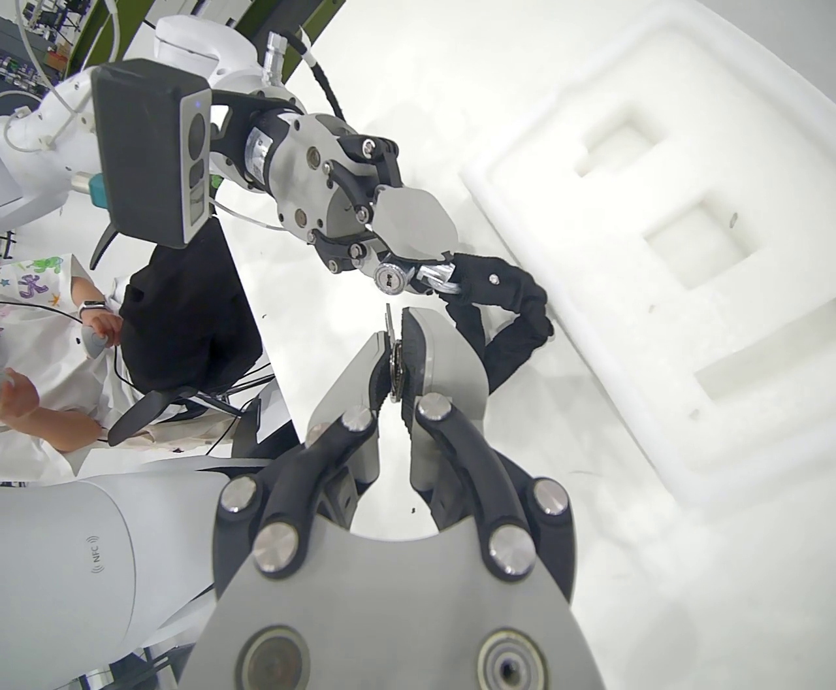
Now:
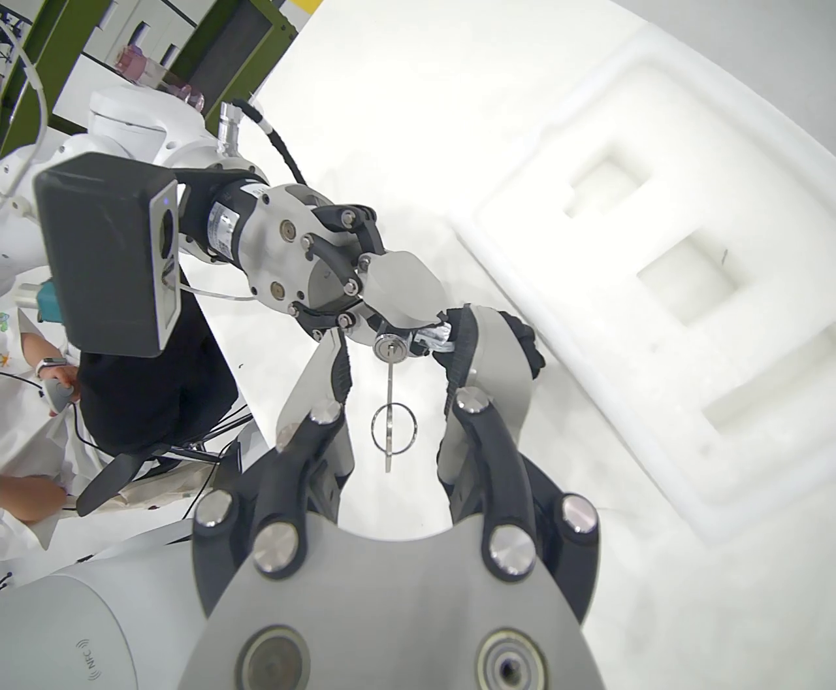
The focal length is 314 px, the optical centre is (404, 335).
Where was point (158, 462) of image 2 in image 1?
[186, 408]
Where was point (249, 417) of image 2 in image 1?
[272, 377]
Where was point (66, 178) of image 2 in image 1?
[116, 72]
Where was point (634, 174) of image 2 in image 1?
[650, 136]
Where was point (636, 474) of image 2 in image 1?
[625, 441]
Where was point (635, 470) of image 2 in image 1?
[625, 436]
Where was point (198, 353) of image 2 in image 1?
[229, 306]
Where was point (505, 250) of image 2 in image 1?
[513, 207]
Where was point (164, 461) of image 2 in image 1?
[191, 407]
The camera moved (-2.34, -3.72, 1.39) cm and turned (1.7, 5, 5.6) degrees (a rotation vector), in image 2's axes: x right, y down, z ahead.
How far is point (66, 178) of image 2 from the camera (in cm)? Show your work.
In image 1: (116, 72)
Lens distortion: too large to triangulate
Depth ≈ 8.3 cm
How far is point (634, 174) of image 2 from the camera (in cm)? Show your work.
In image 1: (650, 136)
Lens distortion: too large to triangulate
Depth ≈ 21.9 cm
